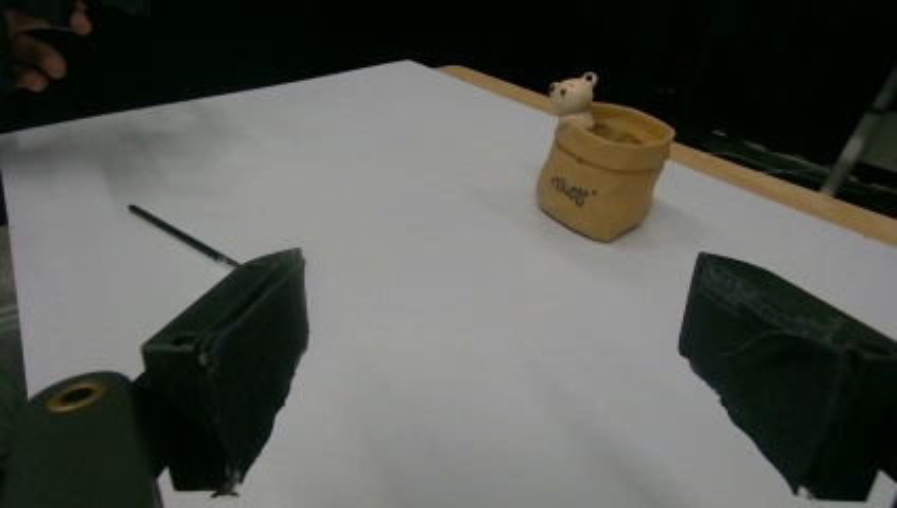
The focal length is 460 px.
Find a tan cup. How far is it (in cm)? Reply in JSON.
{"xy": [601, 168], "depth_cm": 30.2}
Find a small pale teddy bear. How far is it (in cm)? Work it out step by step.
Location: (572, 96)
Edge pixels: (569, 122), (573, 78)
Size in pixels = √((573 − 569)² + (122 − 78)²) = 44 px
Physical size ≈ 2.9 cm
Distance = focal length × physical size / size in pixels = 460 × 2.9 / 44 = 30.3 cm
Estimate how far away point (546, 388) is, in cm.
23.3
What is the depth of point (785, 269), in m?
0.31
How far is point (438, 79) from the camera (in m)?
0.63
